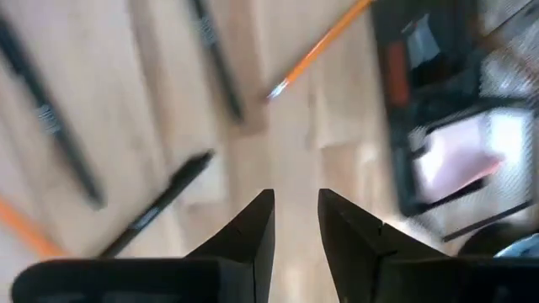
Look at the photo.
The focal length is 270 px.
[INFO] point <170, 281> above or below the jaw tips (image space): Below
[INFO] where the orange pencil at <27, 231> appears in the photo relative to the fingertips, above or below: Below
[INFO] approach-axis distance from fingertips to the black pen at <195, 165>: 10 cm
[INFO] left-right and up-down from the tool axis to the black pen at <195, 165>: Left by 7 cm, then down by 3 cm
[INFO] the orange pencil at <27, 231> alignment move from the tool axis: Left by 19 cm, then down by 7 cm
